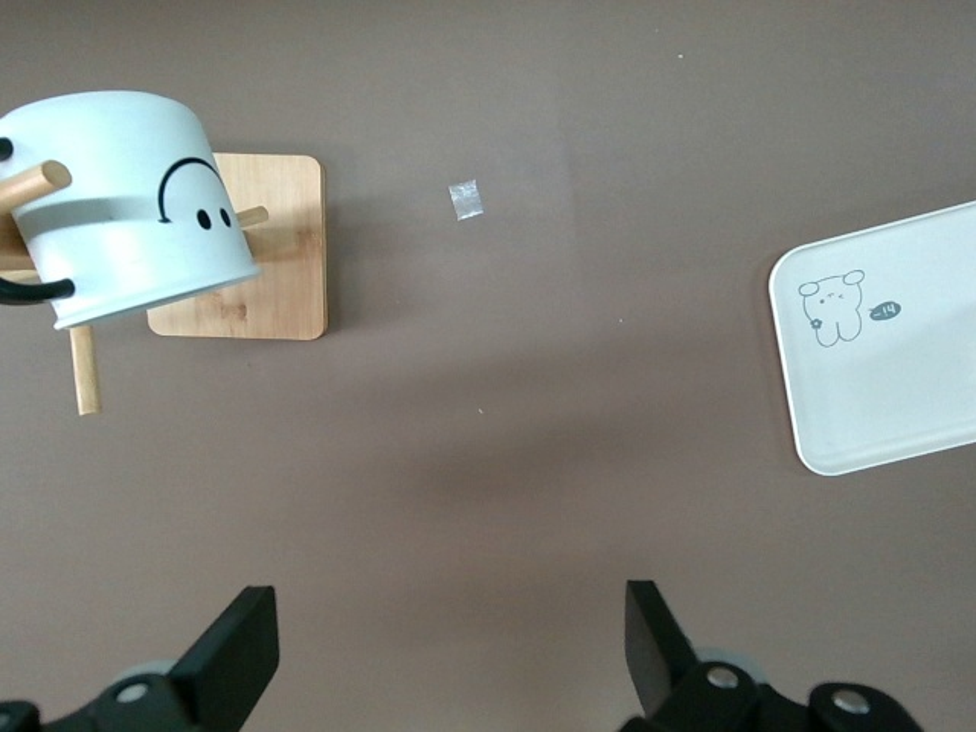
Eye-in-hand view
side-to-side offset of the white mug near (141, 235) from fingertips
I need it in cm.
13.8 cm to the left
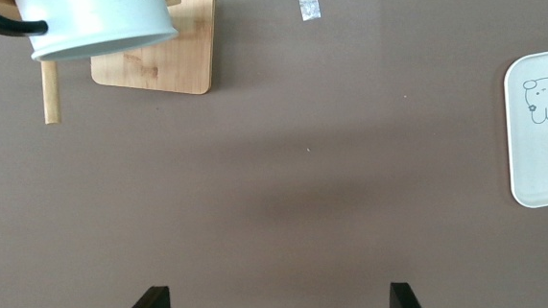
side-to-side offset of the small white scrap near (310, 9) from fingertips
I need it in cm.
1.5 cm to the right
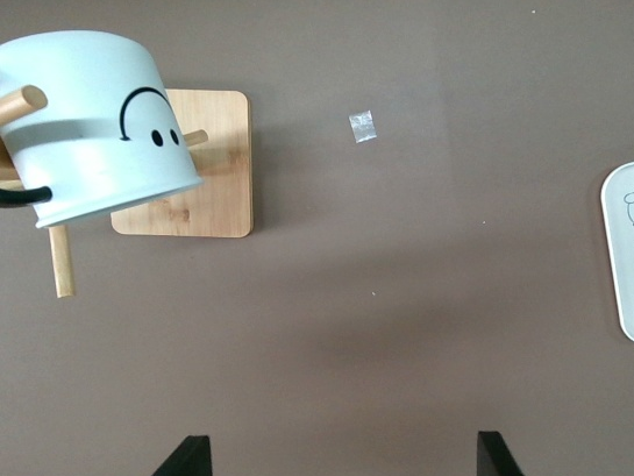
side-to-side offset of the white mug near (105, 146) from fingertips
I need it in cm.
12.9 cm to the left
